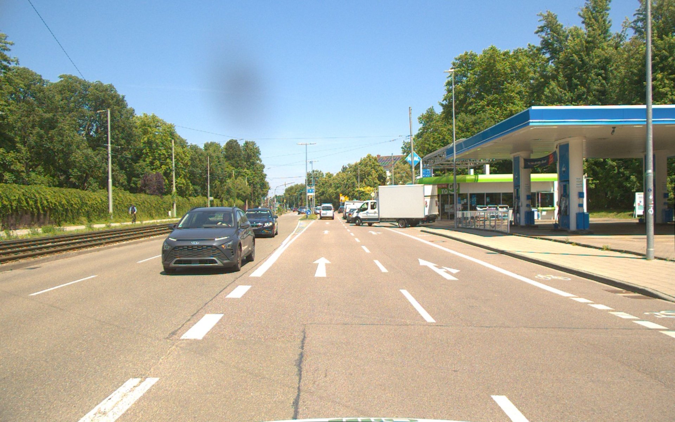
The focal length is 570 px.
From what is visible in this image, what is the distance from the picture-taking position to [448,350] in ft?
20.3

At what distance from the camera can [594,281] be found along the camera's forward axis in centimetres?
1281

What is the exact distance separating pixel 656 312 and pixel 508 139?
22.1 metres

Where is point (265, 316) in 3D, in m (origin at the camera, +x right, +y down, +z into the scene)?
(-1.07, 1.44, 7.88)

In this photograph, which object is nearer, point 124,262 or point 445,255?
point 124,262

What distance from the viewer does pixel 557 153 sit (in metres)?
31.5

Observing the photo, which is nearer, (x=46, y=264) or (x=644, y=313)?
(x=644, y=313)

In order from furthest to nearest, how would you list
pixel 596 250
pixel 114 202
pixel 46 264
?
pixel 114 202, pixel 596 250, pixel 46 264

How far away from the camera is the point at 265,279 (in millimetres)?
11862

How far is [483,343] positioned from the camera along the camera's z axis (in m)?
6.51

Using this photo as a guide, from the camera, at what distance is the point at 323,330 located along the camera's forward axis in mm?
6966

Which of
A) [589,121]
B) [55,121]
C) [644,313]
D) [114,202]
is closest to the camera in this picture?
[644,313]

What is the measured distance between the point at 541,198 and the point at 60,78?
55.3 m

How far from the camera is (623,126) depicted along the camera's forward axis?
84.0ft

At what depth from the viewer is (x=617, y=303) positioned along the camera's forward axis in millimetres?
9534

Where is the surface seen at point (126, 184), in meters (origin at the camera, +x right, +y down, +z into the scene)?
(-28.33, -2.86, 74.11)

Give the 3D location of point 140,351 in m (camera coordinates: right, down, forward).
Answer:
(-2.11, 1.43, 5.90)

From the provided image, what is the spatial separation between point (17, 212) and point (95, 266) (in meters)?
28.1

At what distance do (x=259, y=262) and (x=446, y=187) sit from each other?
39.8 metres

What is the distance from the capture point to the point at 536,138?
29.9m

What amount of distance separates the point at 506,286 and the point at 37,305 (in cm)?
855

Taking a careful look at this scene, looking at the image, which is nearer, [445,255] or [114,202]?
[445,255]

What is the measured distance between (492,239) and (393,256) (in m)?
8.83
